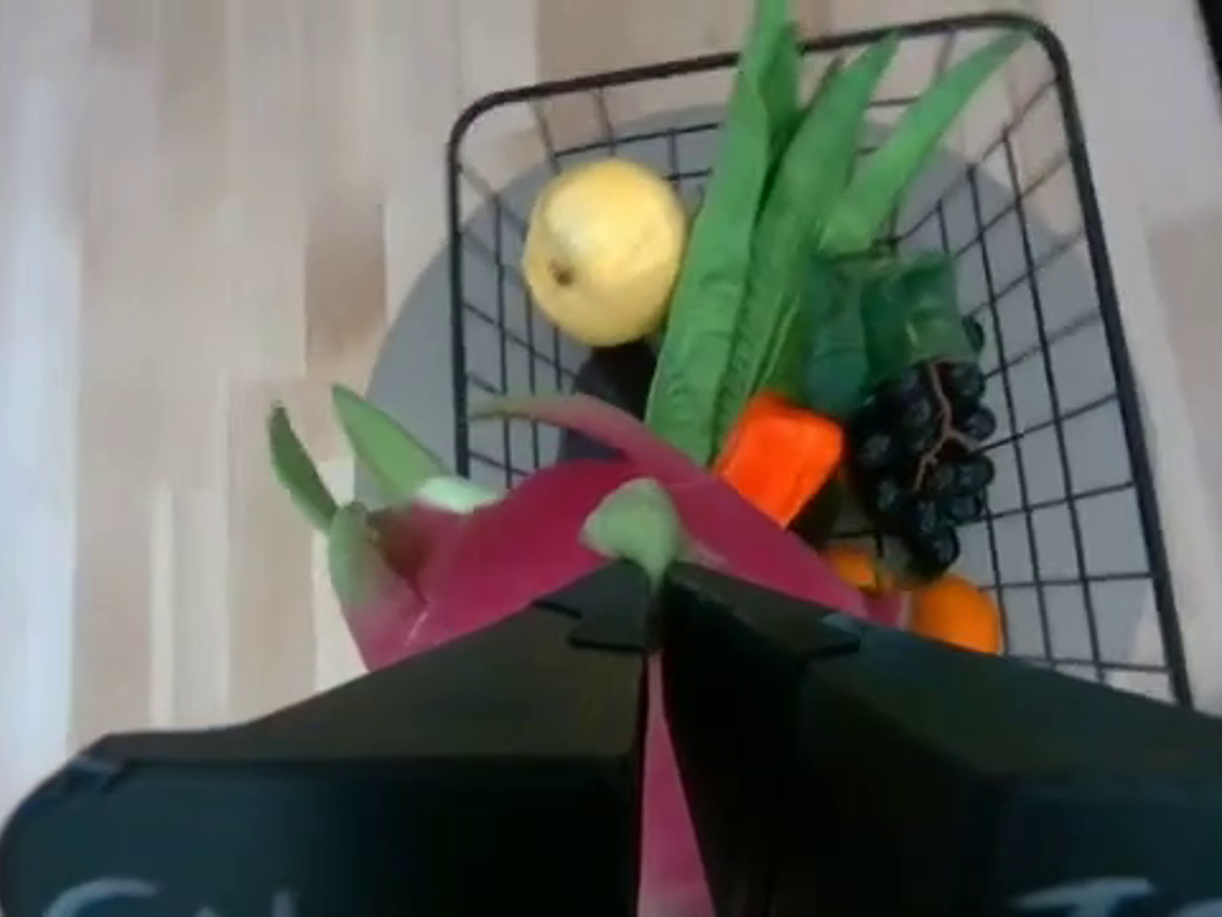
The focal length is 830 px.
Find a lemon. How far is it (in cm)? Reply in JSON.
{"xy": [607, 238], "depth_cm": 31.0}
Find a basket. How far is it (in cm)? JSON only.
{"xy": [1065, 543], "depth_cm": 37.7}
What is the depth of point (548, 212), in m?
0.317
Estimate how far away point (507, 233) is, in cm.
44.3
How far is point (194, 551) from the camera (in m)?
0.454
